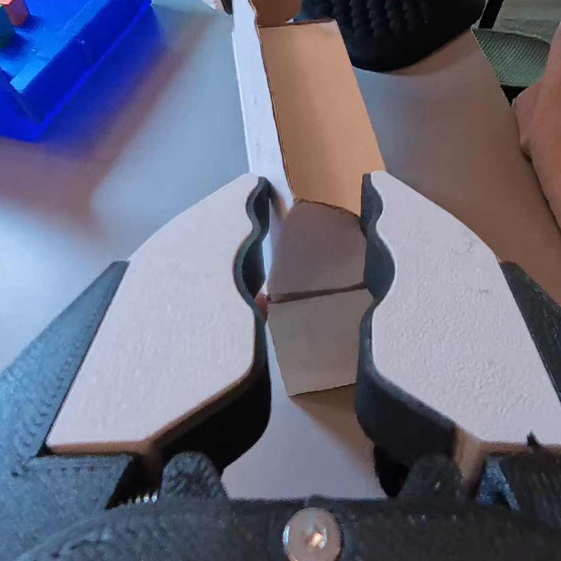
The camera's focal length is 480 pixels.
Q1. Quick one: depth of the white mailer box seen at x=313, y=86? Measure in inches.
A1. approx. 6.6 in

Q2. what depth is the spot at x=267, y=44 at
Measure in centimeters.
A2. approx. 17.6 cm

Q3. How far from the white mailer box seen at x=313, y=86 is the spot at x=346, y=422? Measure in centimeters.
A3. approx. 16.0 cm

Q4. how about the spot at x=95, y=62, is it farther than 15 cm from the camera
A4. yep

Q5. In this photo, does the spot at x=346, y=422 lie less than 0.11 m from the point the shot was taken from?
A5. nope

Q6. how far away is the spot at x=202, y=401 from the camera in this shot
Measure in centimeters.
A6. approx. 7.2 cm

